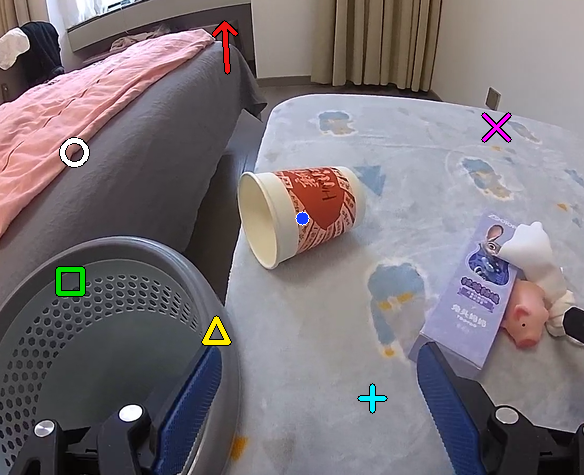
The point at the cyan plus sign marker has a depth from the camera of 170 mm.
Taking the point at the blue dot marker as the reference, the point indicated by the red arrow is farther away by 1488 mm.
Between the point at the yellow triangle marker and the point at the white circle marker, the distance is 389 mm.
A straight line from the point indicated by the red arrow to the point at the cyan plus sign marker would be 2174 mm long.
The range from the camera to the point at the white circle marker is 388 mm.
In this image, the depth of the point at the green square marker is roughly 266 mm.
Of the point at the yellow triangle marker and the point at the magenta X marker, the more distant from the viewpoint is the point at the magenta X marker.
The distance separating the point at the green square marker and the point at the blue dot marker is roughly 239 mm.
